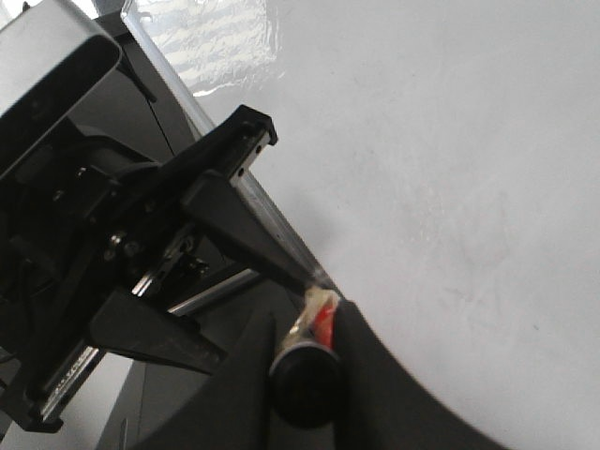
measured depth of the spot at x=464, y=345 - 227 mm
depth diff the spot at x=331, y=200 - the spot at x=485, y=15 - 53 mm
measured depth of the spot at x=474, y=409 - 216 mm
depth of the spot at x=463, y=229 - 242 mm
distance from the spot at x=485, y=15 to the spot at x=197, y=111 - 316 mm
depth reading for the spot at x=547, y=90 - 229 mm
